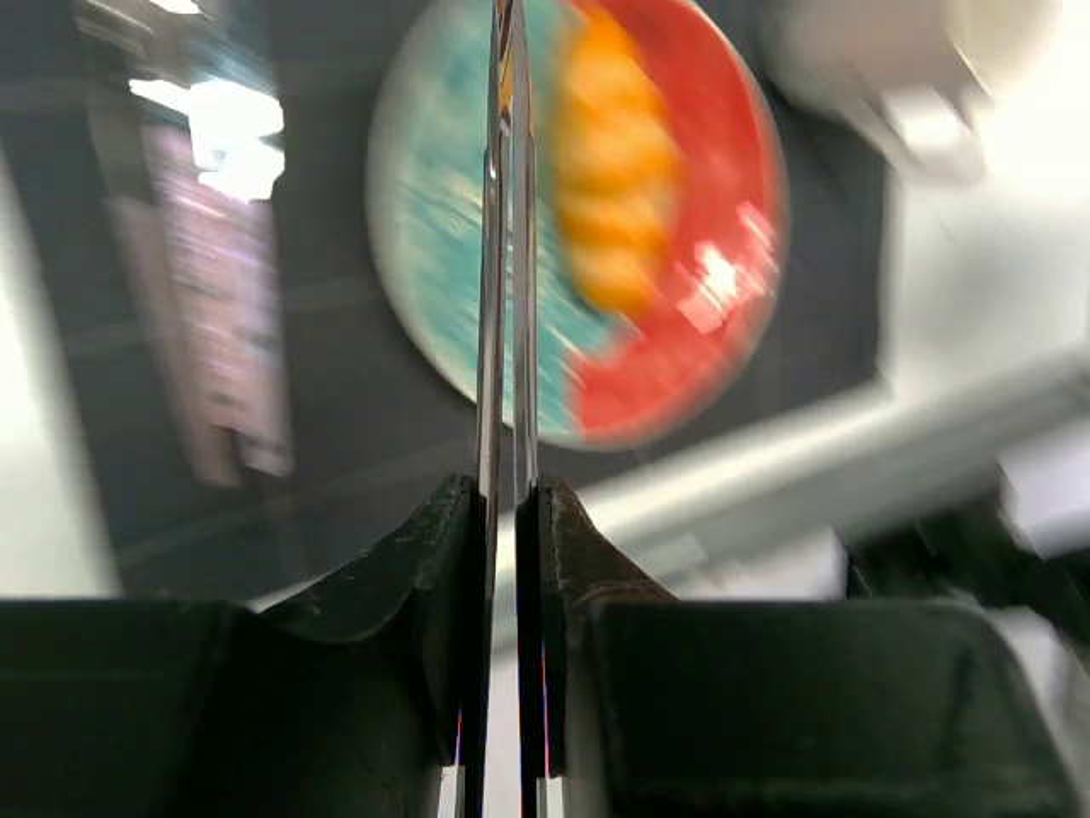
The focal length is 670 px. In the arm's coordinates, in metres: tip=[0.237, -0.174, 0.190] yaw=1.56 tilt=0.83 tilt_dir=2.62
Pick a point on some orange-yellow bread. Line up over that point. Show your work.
Orange-yellow bread: at (615, 152)
Spot straight below the gripper: (343, 390)
Gap right in the picture ≈ 0.124 m
Gap up in the picture ≈ 0.106 m
Picture right, in the arm's axes = (cos(yaw), sin(yaw)) = (cos(1.56), sin(1.56)) = (0.011, 1.000)
Picture up, in the arm's axes = (-sin(yaw), cos(yaw)) = (-1.000, 0.011)
Move = gap right × picture right + gap up × picture up = 0.124 × (0.011, 1.000) + 0.106 × (-1.000, 0.011) = (-0.105, 0.125) m
Goal = tip + move = (0.237, -0.174) + (-0.105, 0.125) = (0.132, -0.049) m
Length of the move = √((-0.105)² + 0.125²) = 0.163 m
Lined up before moving (within 0.02 m)? 0.163 ≥ 0.02, so no
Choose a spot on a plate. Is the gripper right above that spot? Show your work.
Plate: at (619, 379)
Spot straight below the gripper: (343, 390)
Gap right in the picture ≈ 0.141 m
Gap up in the picture ≈ -0.002 m
Picture right, in the arm's axes = (cos(yaw), sin(yaw)) = (cos(1.56), sin(1.56)) = (0.011, 1.000)
Picture up, in the arm's axes = (-sin(yaw), cos(yaw)) = (-1.000, 0.011)
Move = gap right × picture right + gap up × picture up = 0.141 × (0.011, 1.000) + (-0.002) × (-1.000, 0.011) = (0.004, 0.141) m
Goal = tip + move = (0.237, -0.174) + (0.004, 0.141) = (0.241, -0.033) m
Length of the move = √(0.004² + 0.141²) = 0.141 m
Lined up (within 0.02 m)? 0.141 ≥ 0.02, so no
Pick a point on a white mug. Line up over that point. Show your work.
White mug: at (891, 67)
Spot straight below the gripper: (343, 390)
Gap right in the picture ≈ 0.241 m
Gap up in the picture ≈ 0.147 m
Picture right, in the arm's axes = (cos(yaw), sin(yaw)) = (cos(1.56), sin(1.56)) = (0.011, 1.000)
Picture up, in the arm's axes = (-sin(yaw), cos(yaw)) = (-1.000, 0.011)
Move = gap right × picture right + gap up × picture up = 0.241 × (0.011, 1.000) + 0.147 × (-1.000, 0.011) = (-0.144, 0.243) m
Goal = tip + move = (0.237, -0.174) + (-0.144, 0.243) = (0.093, 0.069) m
Length of the move = √((-0.144)² + 0.243²) = 0.282 m
Lined up before moving (within 0.02 m)? 0.282 ≥ 0.02, so no
